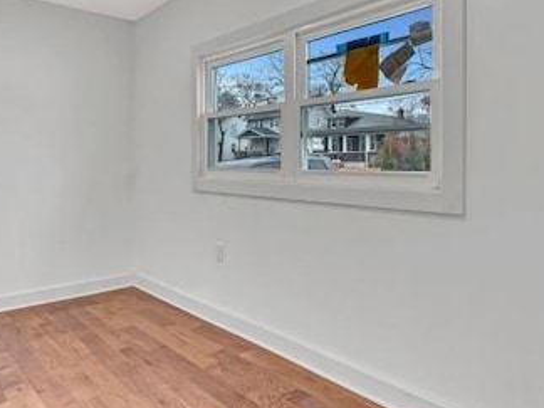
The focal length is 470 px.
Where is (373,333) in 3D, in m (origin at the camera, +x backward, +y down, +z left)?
(-2.14, 0.57, -0.45)

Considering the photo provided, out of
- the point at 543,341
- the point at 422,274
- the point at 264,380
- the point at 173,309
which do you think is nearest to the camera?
the point at 543,341

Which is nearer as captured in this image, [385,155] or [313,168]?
[385,155]

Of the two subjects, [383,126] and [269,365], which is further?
[269,365]

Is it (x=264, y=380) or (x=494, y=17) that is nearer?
(x=494, y=17)

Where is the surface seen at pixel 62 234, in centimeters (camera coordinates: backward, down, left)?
(-364, 22, 161)

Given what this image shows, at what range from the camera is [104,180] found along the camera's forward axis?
3816 millimetres

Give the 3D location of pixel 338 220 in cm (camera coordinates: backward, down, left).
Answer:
(-226, 7, -32)

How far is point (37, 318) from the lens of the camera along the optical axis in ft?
10.5

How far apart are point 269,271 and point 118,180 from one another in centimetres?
184

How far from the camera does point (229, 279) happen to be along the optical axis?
299 centimetres

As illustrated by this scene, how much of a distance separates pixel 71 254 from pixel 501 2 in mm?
3345

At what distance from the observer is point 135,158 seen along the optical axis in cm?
393

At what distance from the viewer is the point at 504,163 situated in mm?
1644

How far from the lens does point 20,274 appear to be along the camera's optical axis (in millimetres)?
3457

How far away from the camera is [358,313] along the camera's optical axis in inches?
86.5

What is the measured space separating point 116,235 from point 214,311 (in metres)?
1.30

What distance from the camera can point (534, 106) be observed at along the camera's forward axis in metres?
1.55

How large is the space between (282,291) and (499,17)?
5.51ft

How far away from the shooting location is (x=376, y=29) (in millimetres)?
2119

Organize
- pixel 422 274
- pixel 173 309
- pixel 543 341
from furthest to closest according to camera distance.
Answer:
pixel 173 309 > pixel 422 274 > pixel 543 341

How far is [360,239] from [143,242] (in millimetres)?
2268

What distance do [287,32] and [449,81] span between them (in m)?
1.03
